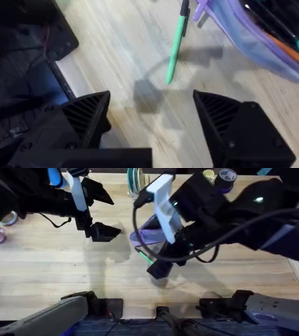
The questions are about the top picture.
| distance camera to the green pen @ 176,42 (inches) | 11.8 |
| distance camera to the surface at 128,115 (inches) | 14.1 |
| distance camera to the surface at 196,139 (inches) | 13.0 |
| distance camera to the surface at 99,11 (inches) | 13.1 |
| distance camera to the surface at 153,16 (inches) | 12.1 |
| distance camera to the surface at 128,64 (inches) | 13.3 |
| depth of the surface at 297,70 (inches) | 7.8 |
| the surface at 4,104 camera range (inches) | 69.1 |
